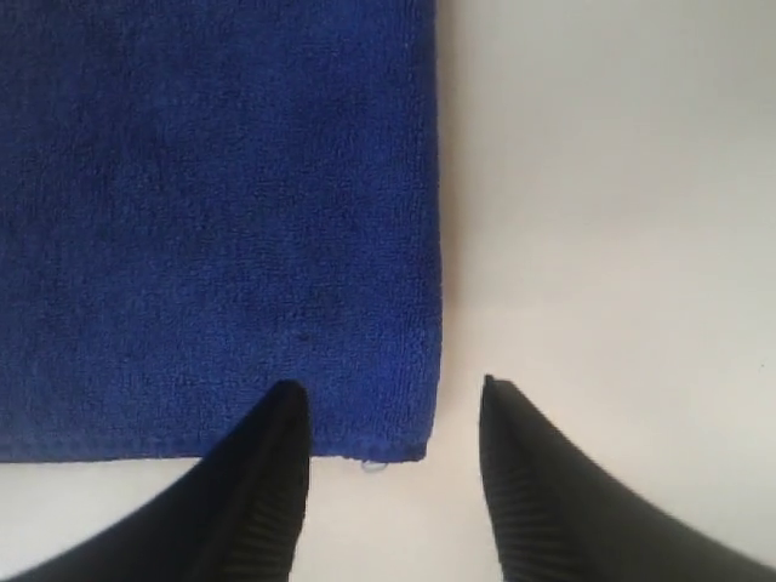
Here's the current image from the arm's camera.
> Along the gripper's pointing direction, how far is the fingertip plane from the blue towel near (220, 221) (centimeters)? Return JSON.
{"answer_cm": 6.4}
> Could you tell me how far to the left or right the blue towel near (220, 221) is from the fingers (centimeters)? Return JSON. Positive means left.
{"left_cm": 4.9}
